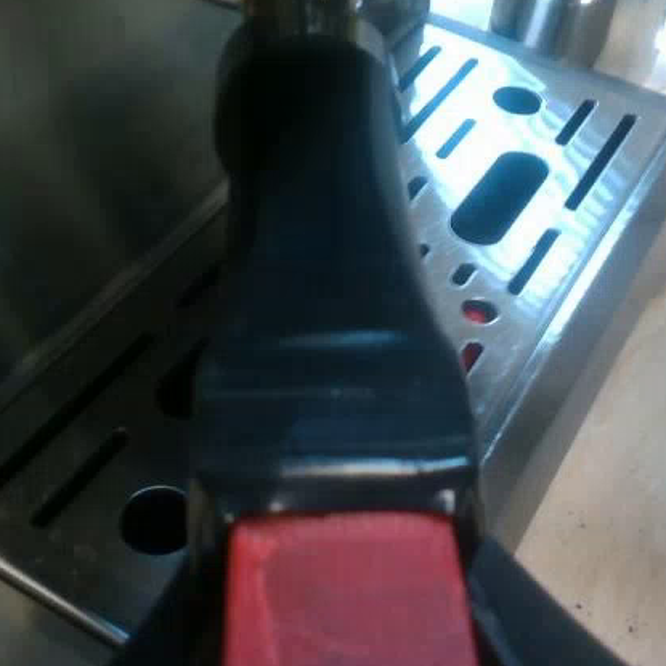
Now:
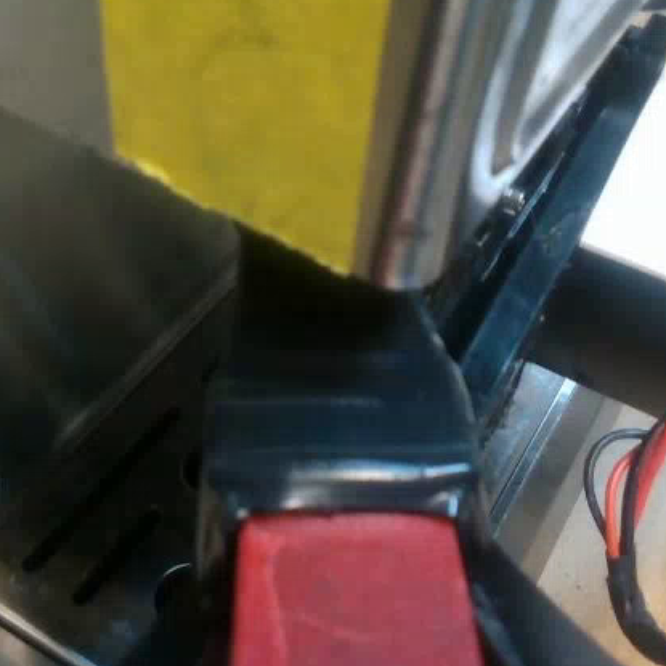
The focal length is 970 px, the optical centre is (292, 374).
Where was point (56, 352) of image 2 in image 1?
[13, 263]
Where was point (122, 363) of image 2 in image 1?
[90, 285]
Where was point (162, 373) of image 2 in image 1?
[134, 298]
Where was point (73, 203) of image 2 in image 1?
[22, 94]
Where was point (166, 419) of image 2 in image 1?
[137, 344]
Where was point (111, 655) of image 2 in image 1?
on the gripper
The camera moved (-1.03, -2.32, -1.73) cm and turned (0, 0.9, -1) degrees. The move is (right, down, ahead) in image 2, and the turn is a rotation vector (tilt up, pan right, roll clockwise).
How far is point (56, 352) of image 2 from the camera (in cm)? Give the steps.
Same point in image 1: (13, 263)
Lens distortion: small
With the camera's turn undone = (13, 263) rotated by (0, -0.9, 1) degrees = (-2, 257)
Parallax in y = 257 - 352 = -95 px
Pixels from centre = 257 - 374 = -117 px
Depth = (focal length * move down - pixels from centre * move ahead) / parallax = (970 * (-2.32) - (-117) * (-1.73)) / (-95) = (-2250.4 - 202.41) / (-95) = -2452.81 / (-95) = 25.8 cm
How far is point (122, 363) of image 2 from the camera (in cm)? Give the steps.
Same point in image 1: (90, 285)
Lens distortion: small
With the camera's turn undone = (90, 285) rotated by (0, -0.9, 1) degrees = (76, 281)
Parallax in y = 281 - 363 = -82 px
Pixels from centre = 281 - 374 = -93 px
Depth = (focal length * move down - pixels from centre * move ahead) / parallax = (970 * (-2.32) - (-93) * (-1.73)) / (-82) = (-2250.4 - 160.89) / (-82) = -2411.29 / (-82) = 29.4 cm
